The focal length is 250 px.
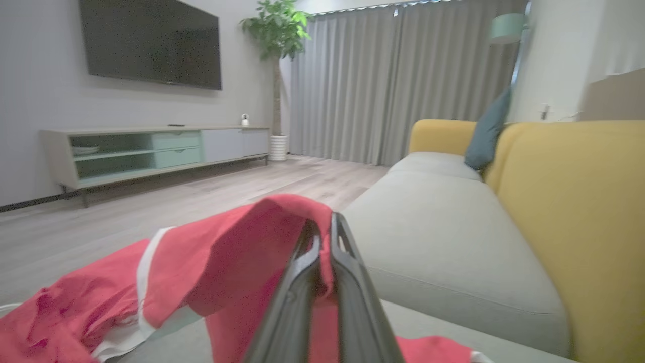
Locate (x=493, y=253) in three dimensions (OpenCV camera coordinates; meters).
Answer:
(0.396, 0.122, 0.572)

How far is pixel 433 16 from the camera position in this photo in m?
2.982

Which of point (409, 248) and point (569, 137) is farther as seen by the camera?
point (569, 137)

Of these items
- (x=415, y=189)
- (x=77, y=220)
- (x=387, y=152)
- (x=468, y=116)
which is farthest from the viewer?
(x=387, y=152)

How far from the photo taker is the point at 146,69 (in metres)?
2.025

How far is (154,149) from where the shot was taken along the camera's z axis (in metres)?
1.947

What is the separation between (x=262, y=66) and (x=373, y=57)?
1.509m

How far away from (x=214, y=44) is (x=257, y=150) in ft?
3.823

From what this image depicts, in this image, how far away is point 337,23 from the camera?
11.336 ft

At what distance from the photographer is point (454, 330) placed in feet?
1.107

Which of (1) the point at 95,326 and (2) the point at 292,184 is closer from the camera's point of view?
(1) the point at 95,326

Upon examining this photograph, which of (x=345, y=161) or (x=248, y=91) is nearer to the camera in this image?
(x=248, y=91)

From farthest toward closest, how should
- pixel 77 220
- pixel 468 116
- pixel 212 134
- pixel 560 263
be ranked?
pixel 468 116 → pixel 212 134 → pixel 77 220 → pixel 560 263

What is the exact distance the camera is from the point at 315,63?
3.722m

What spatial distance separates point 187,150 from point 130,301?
2.234 metres

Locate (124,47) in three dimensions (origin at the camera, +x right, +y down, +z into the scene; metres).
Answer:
(-1.533, -1.193, 1.849)

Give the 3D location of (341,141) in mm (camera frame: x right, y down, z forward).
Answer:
(283, -920, 3842)

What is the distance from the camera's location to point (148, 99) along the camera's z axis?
85.83 inches

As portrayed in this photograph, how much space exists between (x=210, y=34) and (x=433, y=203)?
280.7 cm

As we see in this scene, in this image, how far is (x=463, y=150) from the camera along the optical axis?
2.405 metres

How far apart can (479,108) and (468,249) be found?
10.375 feet

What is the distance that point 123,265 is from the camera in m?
0.348

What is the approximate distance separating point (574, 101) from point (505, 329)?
1539mm
